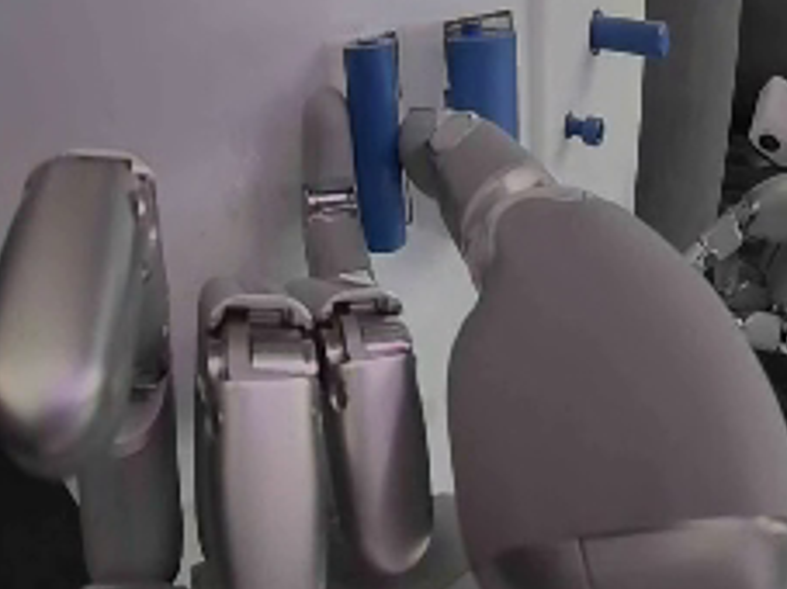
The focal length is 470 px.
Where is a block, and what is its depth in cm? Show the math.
Pixel: (480, 71)
Edges: (448, 74), (518, 74)
Apparent span = 518 − 448 = 70 px
Actual span ≈ 2.5 cm
Distance = focal length × actual span ÷ apparent span = 470 × 2.5 ÷ 70 = 16.8 cm
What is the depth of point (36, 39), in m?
0.083
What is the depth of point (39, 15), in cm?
8.3
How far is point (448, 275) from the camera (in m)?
0.206
